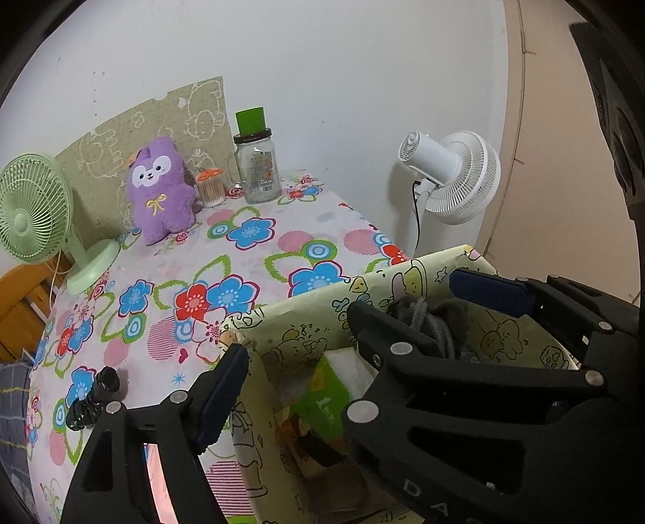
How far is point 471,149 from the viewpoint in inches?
19.51

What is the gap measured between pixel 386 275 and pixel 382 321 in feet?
0.23

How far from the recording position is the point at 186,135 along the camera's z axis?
16.31 inches

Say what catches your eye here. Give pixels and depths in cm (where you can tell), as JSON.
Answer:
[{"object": "cotton swab jar", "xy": [210, 187], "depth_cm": 44.7}, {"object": "floral table", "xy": [281, 241], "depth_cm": 36.0}, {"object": "green desk fan", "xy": [32, 217]}, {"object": "glass jar", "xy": [258, 169]}]

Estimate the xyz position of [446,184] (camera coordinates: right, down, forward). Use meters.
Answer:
(0.324, -0.260, 0.571)

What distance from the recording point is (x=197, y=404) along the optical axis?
0.228 ft

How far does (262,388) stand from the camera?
147 millimetres

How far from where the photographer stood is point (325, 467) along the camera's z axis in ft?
0.37

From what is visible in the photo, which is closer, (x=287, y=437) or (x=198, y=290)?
(x=287, y=437)

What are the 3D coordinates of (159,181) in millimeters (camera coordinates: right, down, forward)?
(-313, -190, 363)

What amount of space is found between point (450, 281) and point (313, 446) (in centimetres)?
12.8

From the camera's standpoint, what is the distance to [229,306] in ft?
0.91

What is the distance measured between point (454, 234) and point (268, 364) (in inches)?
45.87

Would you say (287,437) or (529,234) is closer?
(287,437)

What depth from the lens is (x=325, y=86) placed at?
463 mm

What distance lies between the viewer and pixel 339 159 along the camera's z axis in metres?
0.62

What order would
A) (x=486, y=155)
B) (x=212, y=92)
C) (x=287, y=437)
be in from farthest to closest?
1. (x=486, y=155)
2. (x=212, y=92)
3. (x=287, y=437)

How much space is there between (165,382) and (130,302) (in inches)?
6.79
